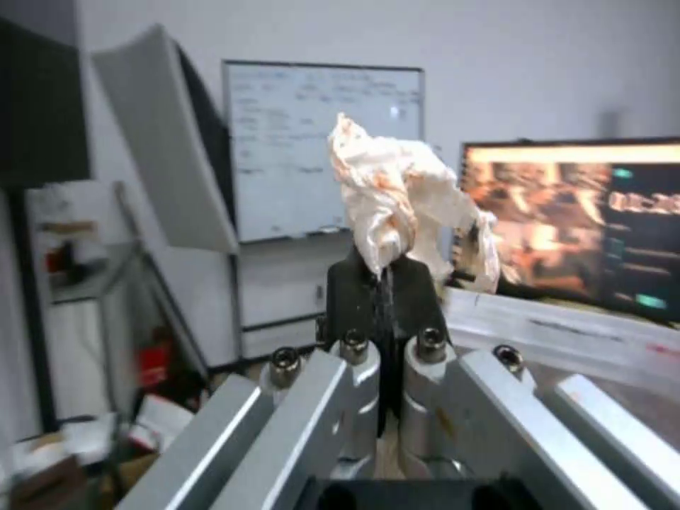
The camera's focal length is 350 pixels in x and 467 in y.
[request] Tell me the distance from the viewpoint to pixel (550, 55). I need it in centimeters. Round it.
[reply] 322cm
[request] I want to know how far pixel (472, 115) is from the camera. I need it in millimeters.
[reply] 3151mm
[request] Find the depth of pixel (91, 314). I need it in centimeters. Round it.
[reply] 140cm
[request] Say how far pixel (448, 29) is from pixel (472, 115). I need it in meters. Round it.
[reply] 0.60m
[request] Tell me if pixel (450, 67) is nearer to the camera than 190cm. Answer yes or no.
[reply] No
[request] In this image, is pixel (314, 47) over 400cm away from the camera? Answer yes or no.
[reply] No
